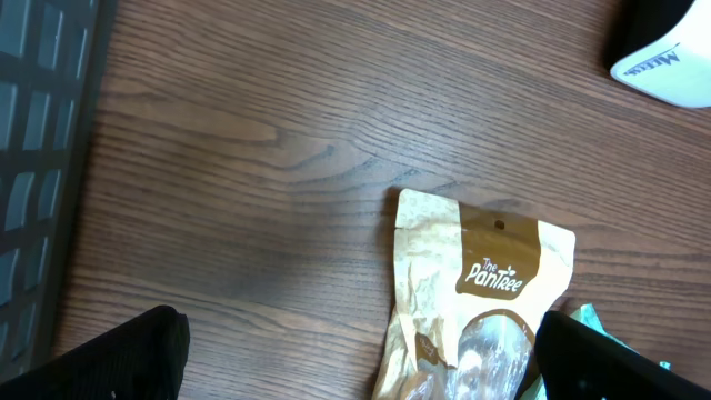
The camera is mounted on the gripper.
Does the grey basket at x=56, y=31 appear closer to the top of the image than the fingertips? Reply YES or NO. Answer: YES
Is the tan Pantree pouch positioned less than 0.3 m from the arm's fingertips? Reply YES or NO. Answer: YES
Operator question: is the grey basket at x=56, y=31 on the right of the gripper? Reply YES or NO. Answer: NO
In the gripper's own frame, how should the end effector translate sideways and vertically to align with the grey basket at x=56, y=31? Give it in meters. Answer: 0.132 left, 0.070 up
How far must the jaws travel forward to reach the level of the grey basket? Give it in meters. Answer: 0.103
